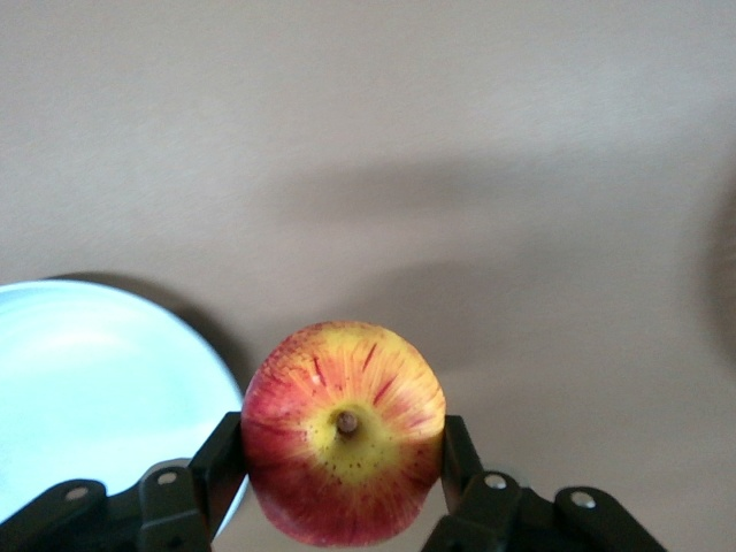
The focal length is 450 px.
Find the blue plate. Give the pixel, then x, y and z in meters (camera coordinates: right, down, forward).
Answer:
[81, 390], at (-0.176, 0.066, 0.267)

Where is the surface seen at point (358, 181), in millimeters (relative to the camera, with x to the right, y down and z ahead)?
(-8, -60, 267)

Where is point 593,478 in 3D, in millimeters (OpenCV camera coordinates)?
(169, 151, 337)

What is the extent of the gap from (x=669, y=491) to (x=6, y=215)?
1.621 ft

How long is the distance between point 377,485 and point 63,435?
0.238 metres

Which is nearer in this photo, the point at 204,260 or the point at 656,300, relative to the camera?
the point at 204,260

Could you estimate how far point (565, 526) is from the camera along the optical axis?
0.101m

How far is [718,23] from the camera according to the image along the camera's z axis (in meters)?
0.277

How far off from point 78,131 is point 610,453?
411 mm

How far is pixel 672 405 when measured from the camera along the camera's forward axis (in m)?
0.333

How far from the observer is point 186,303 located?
0.878 ft

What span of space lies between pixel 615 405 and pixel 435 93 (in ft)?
0.838

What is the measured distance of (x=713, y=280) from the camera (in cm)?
31.6

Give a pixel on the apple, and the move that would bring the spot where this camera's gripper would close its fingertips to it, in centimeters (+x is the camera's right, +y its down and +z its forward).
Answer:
(345, 432), offset (0.2, -1.5, -2.7)

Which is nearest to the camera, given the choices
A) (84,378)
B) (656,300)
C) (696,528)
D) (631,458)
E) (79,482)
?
(79,482)

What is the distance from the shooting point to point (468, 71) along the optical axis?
263mm

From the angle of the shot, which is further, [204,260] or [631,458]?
[631,458]

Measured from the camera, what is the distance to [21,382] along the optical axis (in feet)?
0.857

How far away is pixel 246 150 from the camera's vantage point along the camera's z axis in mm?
255
